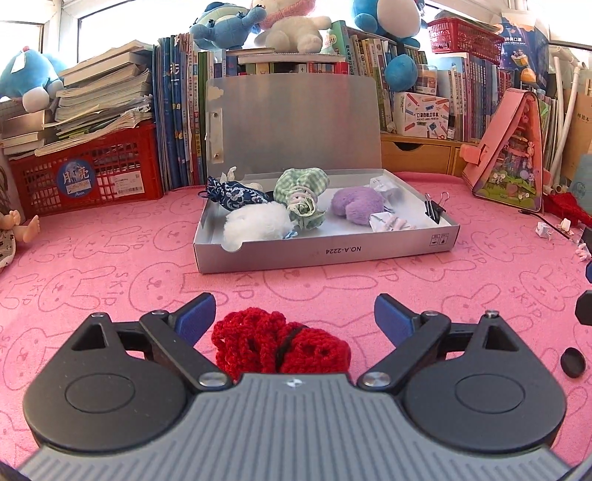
Input: Who's farther from the camera here, the box at pixel 326,252 or the red pouch at pixel 281,348?
Output: box
Input: Which of these two is further from the camera: pixel 298,73, the desk at pixel 111,281?
Output: pixel 298,73
Input: From where the camera stands, is pixel 302,189 or pixel 372,14 closer?
Output: pixel 302,189
Input: pixel 381,333 further than 30 centimetres from cam
(Y/N)
Output: N
Input: Compute the depth of pixel 481,184 in camera coordinates. (in cm) Leave out the unit.
Output: 45.6
Input: Work out whether pixel 137,91 or pixel 93,335 is the more distant one.
Output: pixel 137,91
Input: how far apart the red pouch at pixel 281,348 and the desk at pixel 111,281
(in cm) Leave out the unit.
Output: 21.5
